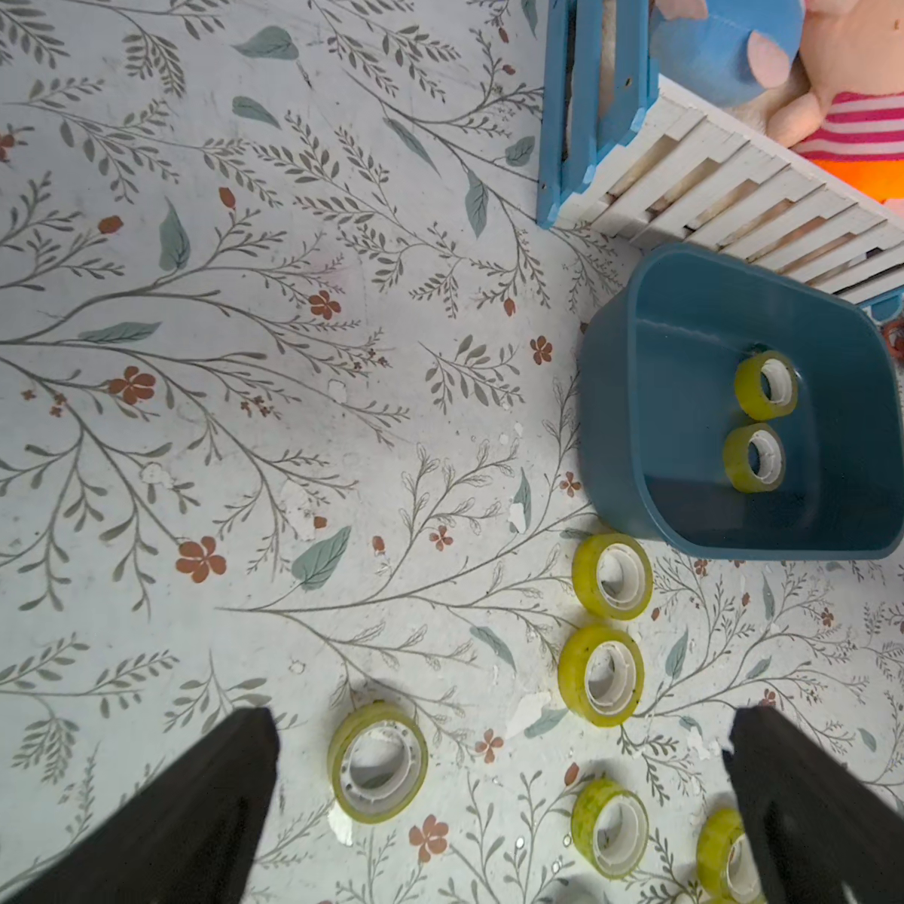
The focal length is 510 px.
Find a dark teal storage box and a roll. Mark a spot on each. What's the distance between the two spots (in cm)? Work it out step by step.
Dark teal storage box: pixel (700, 306), depth ≈ 35.1 cm
Roll: pixel (379, 745), depth ≈ 24.2 cm
Offset across the image ≈ 29.7 cm
Depth offset = 35.1 − 24.2 = 10.9 cm
Straight-line distance = √(offset across the image² + depth offset²) = √(29.7² + 10.9²) = 31.6 cm
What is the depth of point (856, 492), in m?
0.390
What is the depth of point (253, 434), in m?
0.236
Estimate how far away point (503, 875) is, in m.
0.259
